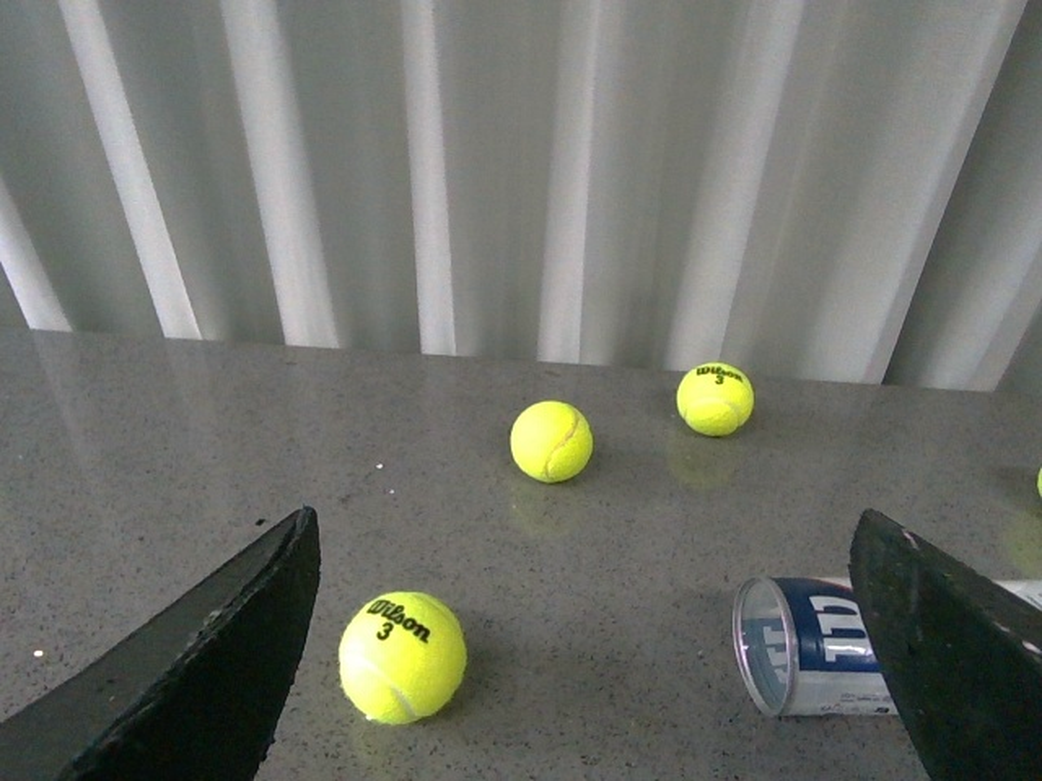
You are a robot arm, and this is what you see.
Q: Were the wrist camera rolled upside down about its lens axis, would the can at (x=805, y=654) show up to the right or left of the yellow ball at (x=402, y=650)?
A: left
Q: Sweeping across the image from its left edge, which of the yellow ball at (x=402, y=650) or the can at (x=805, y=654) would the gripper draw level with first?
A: the yellow ball
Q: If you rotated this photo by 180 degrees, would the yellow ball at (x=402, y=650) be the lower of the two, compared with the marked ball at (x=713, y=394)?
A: no
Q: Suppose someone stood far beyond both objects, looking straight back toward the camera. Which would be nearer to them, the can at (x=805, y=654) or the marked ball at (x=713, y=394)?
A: the marked ball
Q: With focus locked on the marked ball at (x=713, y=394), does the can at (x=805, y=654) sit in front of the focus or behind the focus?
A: in front of the focus
